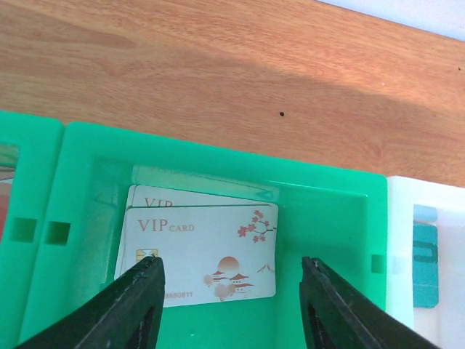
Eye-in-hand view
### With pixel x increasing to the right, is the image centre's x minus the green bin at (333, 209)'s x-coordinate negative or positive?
Negative

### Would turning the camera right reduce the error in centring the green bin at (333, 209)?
Yes

